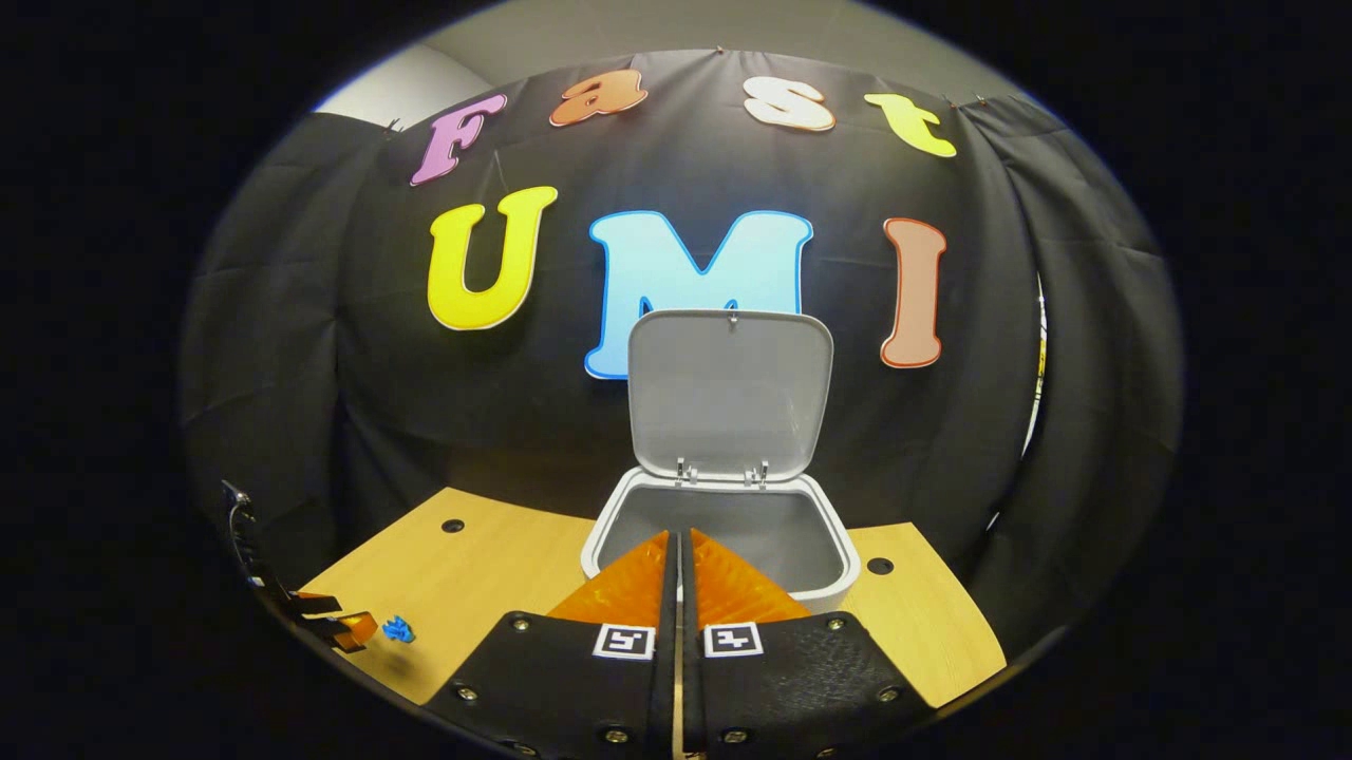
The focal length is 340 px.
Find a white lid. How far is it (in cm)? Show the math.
Pixel: (730, 367)
Edges: (628, 392), (826, 398)
Size in pixels = √((826 − 628)² + (398 − 392)²) = 198 px
Real size ≈ 18.8 cm
Distance = focal length × real size ÷ size in pixels = 340 × 18.8 ÷ 198 = 32.3 cm
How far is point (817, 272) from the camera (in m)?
0.460
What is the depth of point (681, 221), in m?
0.464
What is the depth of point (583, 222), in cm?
47.8
